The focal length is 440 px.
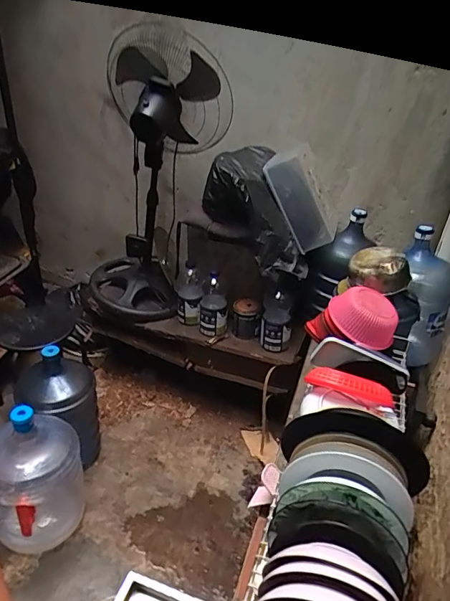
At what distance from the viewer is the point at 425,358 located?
5.396 feet

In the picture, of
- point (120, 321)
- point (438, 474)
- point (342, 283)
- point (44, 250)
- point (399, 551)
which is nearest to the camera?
point (399, 551)

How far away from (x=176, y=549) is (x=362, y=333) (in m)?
0.926

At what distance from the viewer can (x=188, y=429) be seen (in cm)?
183.8

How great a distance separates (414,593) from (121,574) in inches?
32.78

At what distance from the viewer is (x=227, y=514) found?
5.048ft

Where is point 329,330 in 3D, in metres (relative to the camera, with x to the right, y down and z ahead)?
(0.280, 0.082, 1.191)

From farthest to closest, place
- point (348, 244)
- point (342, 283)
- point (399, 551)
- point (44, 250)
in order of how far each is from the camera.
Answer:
1. point (44, 250)
2. point (348, 244)
3. point (342, 283)
4. point (399, 551)

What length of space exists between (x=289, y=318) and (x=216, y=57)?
887 millimetres

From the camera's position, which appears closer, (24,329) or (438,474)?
(438,474)

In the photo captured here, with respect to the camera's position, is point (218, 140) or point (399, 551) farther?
point (218, 140)

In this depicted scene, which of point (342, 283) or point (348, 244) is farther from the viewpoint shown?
point (348, 244)

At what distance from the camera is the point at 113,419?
1.825 meters

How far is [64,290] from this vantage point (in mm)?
2266

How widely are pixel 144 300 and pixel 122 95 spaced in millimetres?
785

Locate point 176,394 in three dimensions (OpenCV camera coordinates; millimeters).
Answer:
(-221, 430, 2023)

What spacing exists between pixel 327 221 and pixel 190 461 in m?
1.035

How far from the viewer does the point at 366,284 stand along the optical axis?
4.177 feet

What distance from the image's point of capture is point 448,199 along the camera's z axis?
5.698 feet

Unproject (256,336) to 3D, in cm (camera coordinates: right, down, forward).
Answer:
(12.0, 13.9, 170.1)

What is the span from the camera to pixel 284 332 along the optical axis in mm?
1651

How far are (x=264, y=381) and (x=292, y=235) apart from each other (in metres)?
0.576

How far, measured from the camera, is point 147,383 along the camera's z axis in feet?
6.667
